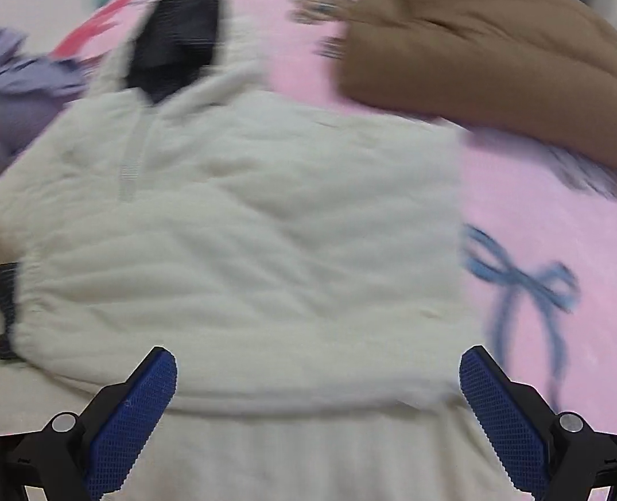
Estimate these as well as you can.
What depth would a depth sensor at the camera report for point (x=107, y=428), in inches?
2.6 inches
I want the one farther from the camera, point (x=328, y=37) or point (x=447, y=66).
point (x=328, y=37)
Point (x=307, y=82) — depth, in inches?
17.5 inches
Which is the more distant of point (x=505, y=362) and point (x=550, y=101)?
point (x=550, y=101)
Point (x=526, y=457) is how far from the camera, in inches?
2.4 inches
